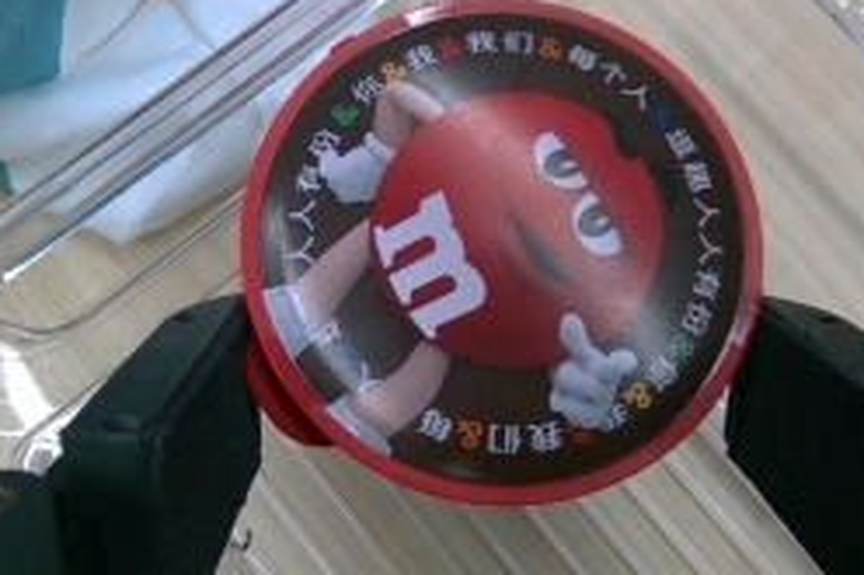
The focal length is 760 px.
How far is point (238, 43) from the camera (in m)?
0.152
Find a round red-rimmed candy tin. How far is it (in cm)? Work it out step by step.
Pixel: (503, 235)
Endpoints: (245, 250), (757, 250)
Apparent size = 757 - 245 = 512 px
Physical size ~ 5.5 cm
Depth = focal length * physical size / apparent size = 760 * 5.5 / 512 = 8.2 cm
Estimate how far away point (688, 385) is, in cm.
7.9
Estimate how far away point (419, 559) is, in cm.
16.1
